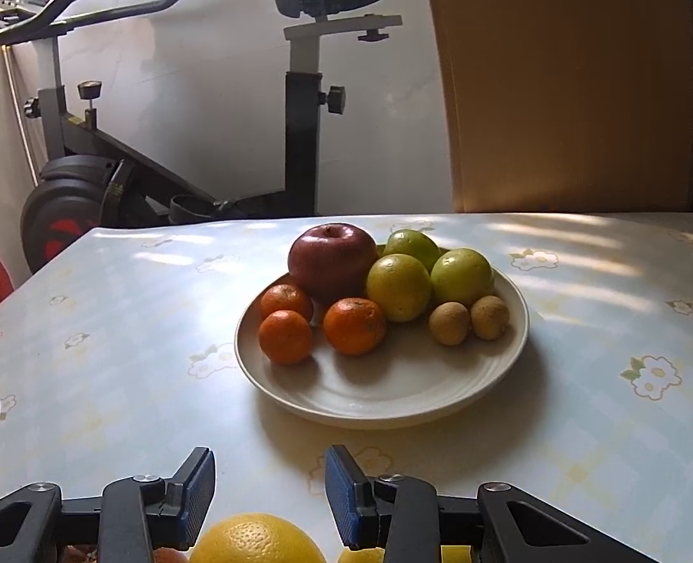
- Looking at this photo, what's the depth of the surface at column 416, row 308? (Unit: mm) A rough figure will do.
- 319 mm
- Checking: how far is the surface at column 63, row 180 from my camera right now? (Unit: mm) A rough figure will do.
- 966 mm
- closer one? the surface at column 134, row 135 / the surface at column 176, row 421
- the surface at column 176, row 421
